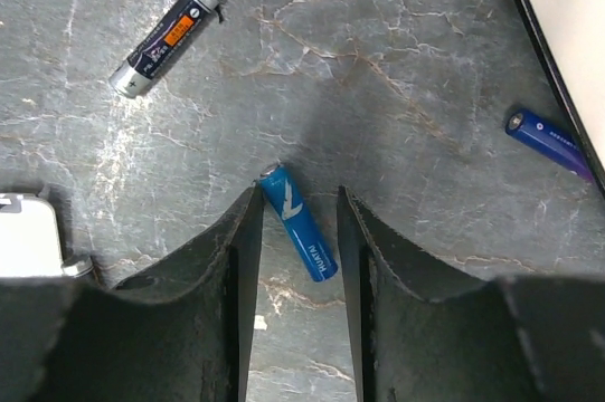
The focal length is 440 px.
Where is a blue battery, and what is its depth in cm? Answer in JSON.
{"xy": [277, 184], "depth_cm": 14.2}
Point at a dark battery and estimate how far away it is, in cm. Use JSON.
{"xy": [196, 3], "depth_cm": 13.1}
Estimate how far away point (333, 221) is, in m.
0.155
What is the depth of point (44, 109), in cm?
14.6
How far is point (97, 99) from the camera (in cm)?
14.6
